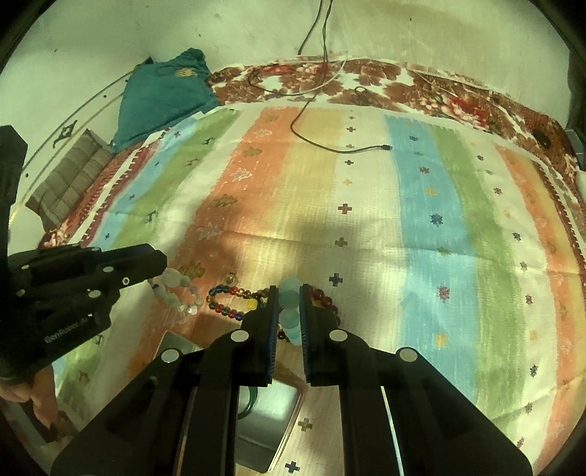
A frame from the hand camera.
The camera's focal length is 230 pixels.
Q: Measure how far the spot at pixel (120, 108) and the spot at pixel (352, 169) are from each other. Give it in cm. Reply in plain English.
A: It comes to 96.8 centimeters.
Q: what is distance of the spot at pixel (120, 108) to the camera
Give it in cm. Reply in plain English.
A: The spot at pixel (120, 108) sits about 61.4 centimeters away.
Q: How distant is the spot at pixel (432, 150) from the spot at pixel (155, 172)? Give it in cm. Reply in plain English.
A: It's about 62.2 centimeters.
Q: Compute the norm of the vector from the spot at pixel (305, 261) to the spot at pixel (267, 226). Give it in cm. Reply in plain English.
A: About 7.7 centimeters, straight-line.
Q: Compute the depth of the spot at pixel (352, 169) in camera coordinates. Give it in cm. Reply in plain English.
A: 36.3 centimeters from the camera.
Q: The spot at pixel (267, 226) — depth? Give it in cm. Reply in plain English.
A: 31.6 centimeters or so.
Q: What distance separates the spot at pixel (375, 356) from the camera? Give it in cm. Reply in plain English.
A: The spot at pixel (375, 356) sits about 6.8 centimeters away.
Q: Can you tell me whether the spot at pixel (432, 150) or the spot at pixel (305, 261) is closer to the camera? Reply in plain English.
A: The spot at pixel (305, 261) is closer to the camera.
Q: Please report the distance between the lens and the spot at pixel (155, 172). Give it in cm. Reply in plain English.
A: I'd say 44.7 centimeters.
